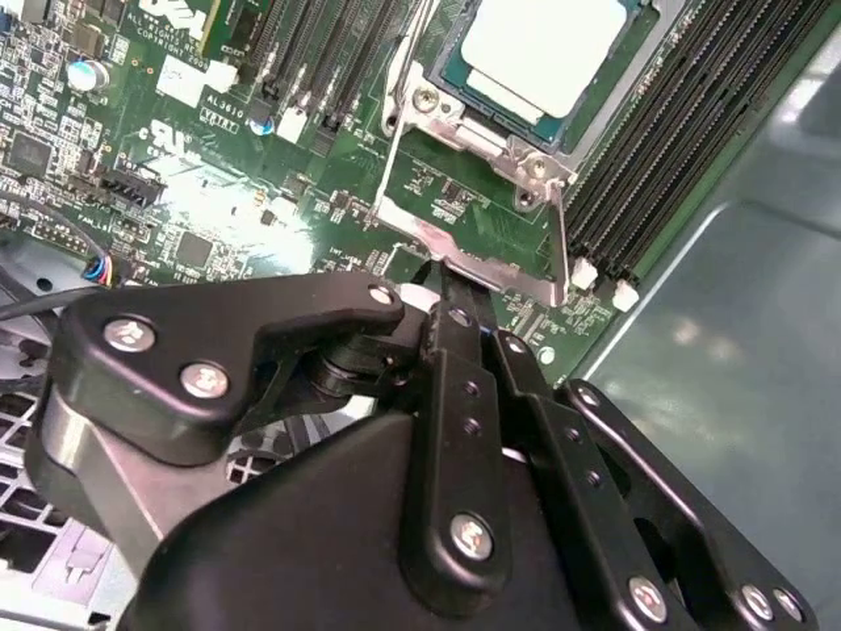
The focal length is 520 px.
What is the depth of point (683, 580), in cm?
8.8
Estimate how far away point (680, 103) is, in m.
0.18
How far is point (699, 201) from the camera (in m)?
0.20
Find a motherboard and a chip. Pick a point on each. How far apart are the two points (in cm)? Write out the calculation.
Motherboard: at (220, 138), depth ≈ 17.6 cm
Chip: at (30, 154), depth ≈ 17.2 cm
Offset in the image plane ≈ 6.2 cm
Depth offset = 17.6 − 17.2 = 0.4 cm
Total distance = √(offset in the image plane² + depth offset²) = √(6.2² + 0.4²) = 6.2 cm
